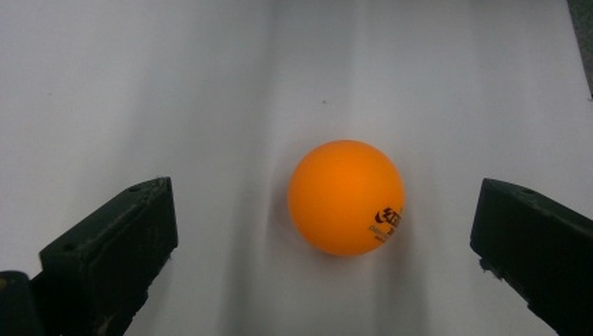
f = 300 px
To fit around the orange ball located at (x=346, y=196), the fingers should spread 3.7 cm.
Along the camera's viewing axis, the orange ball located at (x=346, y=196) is 9.3 cm out.
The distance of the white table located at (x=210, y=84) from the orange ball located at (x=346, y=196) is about 9.5 cm.
